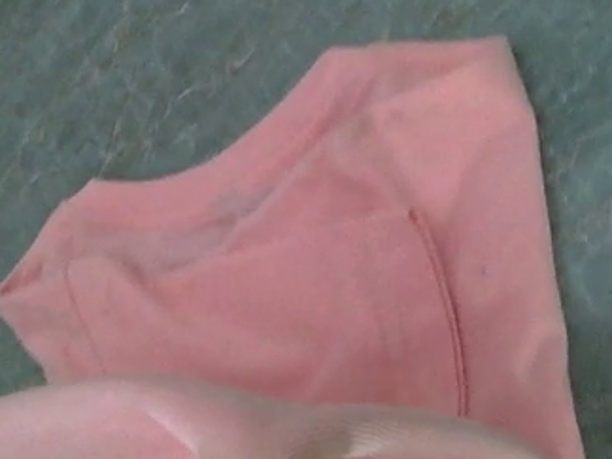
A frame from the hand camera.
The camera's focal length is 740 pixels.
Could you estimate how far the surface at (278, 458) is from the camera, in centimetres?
8.0 cm.
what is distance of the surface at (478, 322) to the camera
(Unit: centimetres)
23.3 cm.
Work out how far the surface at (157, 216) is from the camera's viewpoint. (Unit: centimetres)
31.6 cm.
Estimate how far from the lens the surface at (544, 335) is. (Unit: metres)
0.223 m.
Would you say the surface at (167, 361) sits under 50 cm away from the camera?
Yes.
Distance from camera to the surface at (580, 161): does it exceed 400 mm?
No.
